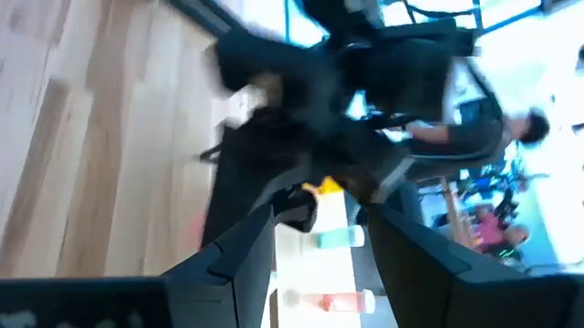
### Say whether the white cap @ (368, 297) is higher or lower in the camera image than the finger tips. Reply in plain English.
The white cap @ (368, 297) is lower in the camera image.

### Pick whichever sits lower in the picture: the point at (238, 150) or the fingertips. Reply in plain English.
In the picture, the fingertips appear lower than the point at (238, 150).

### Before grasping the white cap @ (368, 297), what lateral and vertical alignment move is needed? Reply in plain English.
To line the gripper up with the white cap @ (368, 297), it should move 7.5 centimetres to the right and 22.5 centimetres down.

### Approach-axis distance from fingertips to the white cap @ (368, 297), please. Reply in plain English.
The axial distance from the jaws to the white cap @ (368, 297) is 18.7 centimetres.

